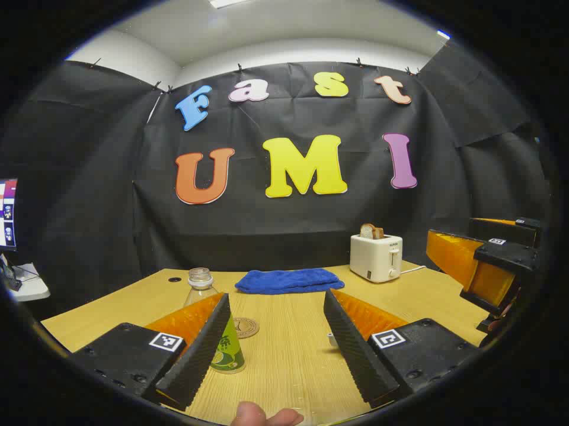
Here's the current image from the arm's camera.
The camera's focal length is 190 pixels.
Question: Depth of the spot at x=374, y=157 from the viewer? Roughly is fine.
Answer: 73 cm

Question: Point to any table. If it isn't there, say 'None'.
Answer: x=286, y=349

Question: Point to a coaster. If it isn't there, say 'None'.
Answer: x=246, y=326

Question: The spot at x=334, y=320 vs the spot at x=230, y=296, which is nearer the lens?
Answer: the spot at x=334, y=320

